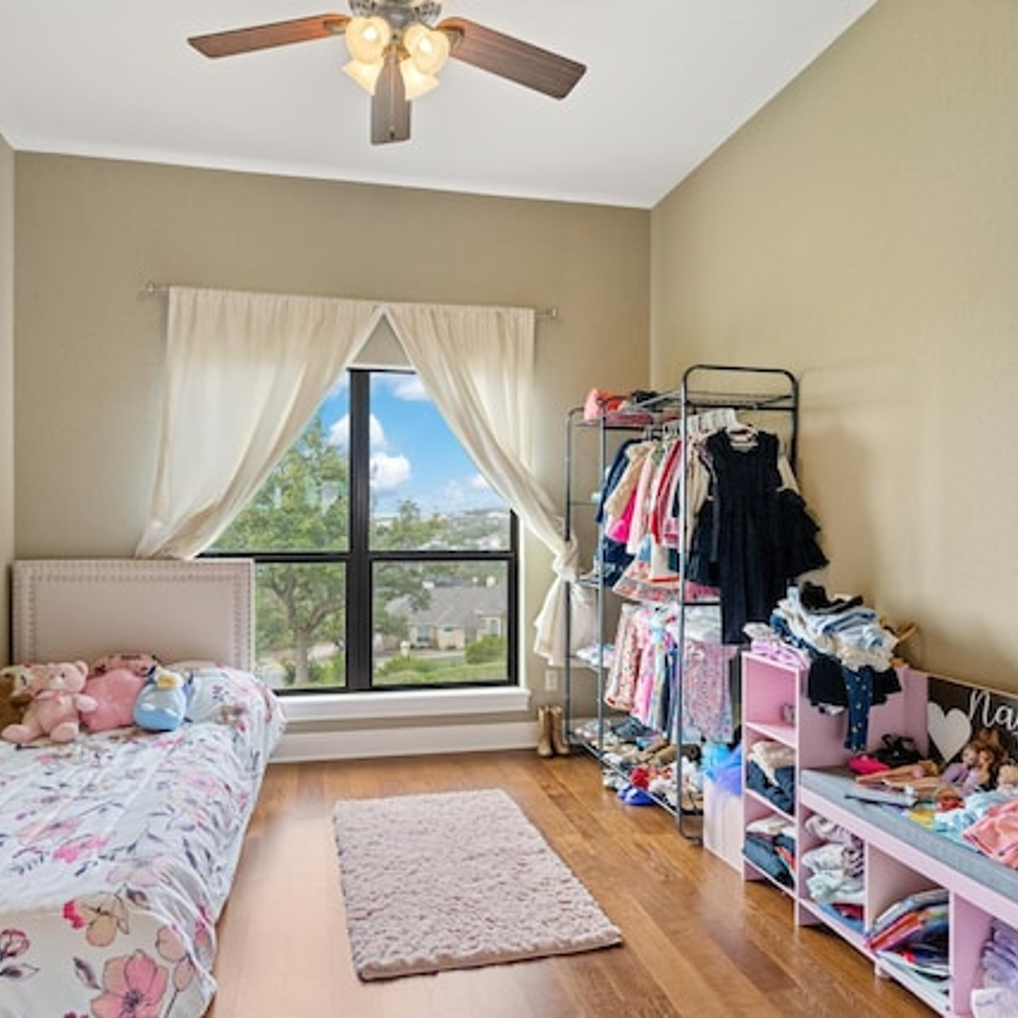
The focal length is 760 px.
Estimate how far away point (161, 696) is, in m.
2.930
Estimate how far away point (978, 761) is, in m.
2.016
